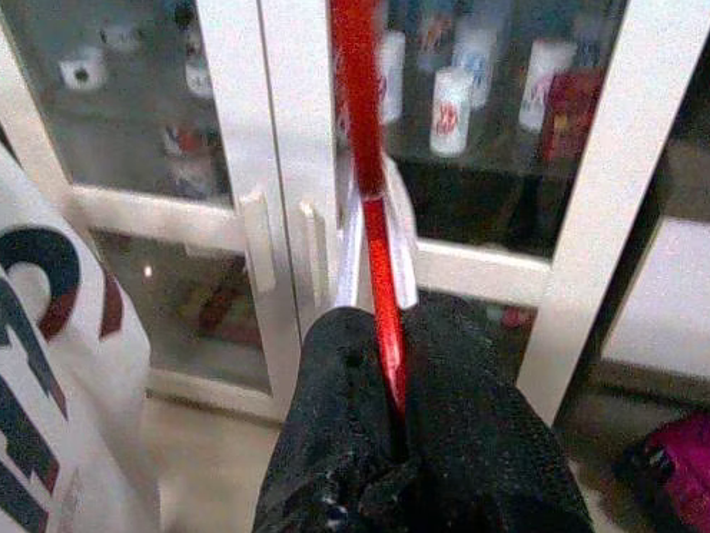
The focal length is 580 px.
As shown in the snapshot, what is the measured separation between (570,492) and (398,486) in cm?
1.8

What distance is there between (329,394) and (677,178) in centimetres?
58.7

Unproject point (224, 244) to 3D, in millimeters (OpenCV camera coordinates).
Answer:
(-173, -29, 772)

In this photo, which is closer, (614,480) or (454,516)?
(454,516)

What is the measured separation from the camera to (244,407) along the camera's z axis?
0.988 metres

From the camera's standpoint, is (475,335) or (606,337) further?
(606,337)

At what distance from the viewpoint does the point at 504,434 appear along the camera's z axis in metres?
0.061

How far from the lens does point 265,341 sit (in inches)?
33.54

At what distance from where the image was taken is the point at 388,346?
3.10 inches

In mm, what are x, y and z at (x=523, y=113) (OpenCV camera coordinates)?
(179, -162, 622)

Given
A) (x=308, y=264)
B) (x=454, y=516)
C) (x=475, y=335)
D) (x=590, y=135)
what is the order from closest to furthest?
(x=454, y=516) < (x=475, y=335) < (x=590, y=135) < (x=308, y=264)

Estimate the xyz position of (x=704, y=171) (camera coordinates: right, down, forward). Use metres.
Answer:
(0.337, -0.091, 0.556)

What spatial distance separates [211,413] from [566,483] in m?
1.056

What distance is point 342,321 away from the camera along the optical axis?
85mm

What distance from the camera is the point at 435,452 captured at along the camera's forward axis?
0.060 meters

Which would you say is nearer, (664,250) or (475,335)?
(475,335)

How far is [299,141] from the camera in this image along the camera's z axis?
61.3 centimetres

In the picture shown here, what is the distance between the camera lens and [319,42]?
53.5cm

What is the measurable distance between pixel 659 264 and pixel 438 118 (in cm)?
28.2

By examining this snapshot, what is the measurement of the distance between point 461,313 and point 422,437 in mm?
25

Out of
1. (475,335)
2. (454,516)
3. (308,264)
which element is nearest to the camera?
(454,516)

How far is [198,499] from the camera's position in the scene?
93.0 cm

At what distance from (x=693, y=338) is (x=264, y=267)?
0.510m
